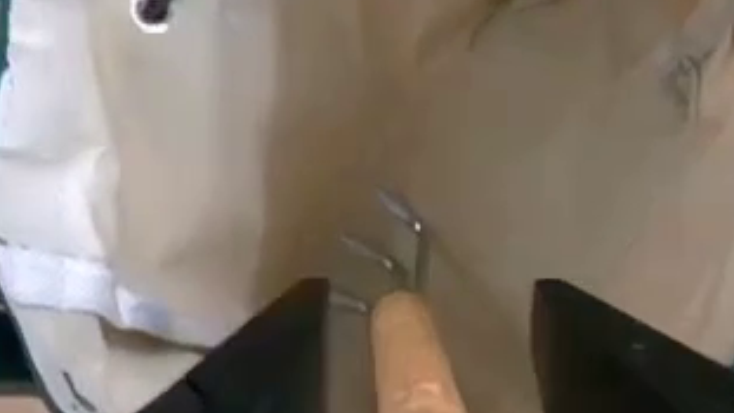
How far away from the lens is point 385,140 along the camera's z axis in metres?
0.262

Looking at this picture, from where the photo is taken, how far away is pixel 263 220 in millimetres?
238

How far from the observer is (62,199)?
0.549ft

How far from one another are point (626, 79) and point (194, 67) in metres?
0.140

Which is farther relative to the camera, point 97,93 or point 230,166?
point 230,166

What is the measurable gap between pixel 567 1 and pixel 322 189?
10.5 cm

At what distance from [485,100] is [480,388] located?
9.6 cm

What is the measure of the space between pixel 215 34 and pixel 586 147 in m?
0.126

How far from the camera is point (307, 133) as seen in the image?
0.239m

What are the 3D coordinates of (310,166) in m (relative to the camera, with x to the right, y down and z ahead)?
(-0.018, -0.013, 0.247)

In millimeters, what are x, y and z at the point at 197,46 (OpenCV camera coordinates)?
(-44, -42, 196)

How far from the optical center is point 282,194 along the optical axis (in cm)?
24.1

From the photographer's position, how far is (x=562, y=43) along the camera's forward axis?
0.843 feet

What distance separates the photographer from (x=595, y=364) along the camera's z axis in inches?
3.27

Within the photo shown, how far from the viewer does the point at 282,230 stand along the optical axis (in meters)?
0.247

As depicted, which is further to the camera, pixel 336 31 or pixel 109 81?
pixel 336 31

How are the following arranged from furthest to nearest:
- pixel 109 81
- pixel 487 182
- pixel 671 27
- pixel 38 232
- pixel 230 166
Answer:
1. pixel 487 182
2. pixel 671 27
3. pixel 230 166
4. pixel 109 81
5. pixel 38 232

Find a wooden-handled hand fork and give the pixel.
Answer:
(411,385)
